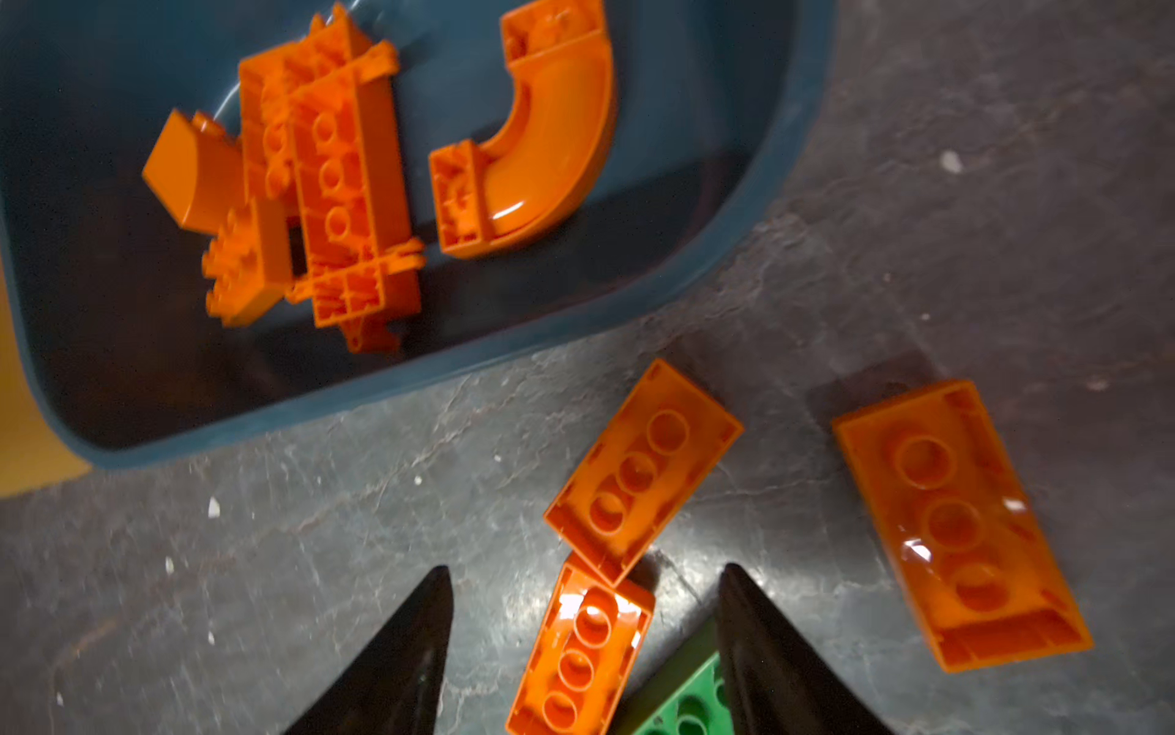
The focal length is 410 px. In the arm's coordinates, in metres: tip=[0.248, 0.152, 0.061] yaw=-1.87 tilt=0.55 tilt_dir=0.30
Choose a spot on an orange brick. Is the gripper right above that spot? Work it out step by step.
Orange brick: pixel (593, 631)
Going straight down, the gripper lands at: (623, 528)
Error right in the picture ~ -0.010 m
Error up in the picture ~ -0.035 m
Picture right, in the arm's axes = (cos(yaw), sin(yaw)) = (cos(-1.87), sin(-1.87)) = (-0.295, -0.956)
Picture up, in the arm's axes = (-sin(yaw), cos(yaw)) = (0.956, -0.295)
Move = error right * picture right + error up * picture up = -0.010 * (-0.295, -0.956) + (-0.035) * (0.956, -0.295) = (-0.031, 0.020) m
New position = tip + move = (0.248, 0.152) + (-0.031, 0.020) = (0.217, 0.172) m
Length of the move = sqrt((-0.031)**2 + 0.020**2) = 0.037 m
Lined up (within 0.02 m)? 0.037 >= 0.02, so no
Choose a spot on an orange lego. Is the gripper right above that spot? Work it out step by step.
Orange lego: pixel (989, 595)
Going straight down, the gripper lands at: (623, 528)
Error right in the picture ~ 0.094 m
Error up in the picture ~ -0.004 m
Picture right, in the arm's axes = (cos(yaw), sin(yaw)) = (cos(-1.87), sin(-1.87)) = (-0.295, -0.956)
Picture up, in the arm's axes = (-sin(yaw), cos(yaw)) = (0.956, -0.295)
Move = error right * picture right + error up * picture up = 0.094 * (-0.295, -0.956) + (-0.004) * (0.956, -0.295) = (-0.032, -0.089) m
New position = tip + move = (0.248, 0.152) + (-0.032, -0.089) = (0.216, 0.063) m
Length of the move = sqrt((-0.032)**2 + (-0.089)**2) = 0.095 m
Lined up (within 0.02 m)? 0.095 >= 0.02, so no
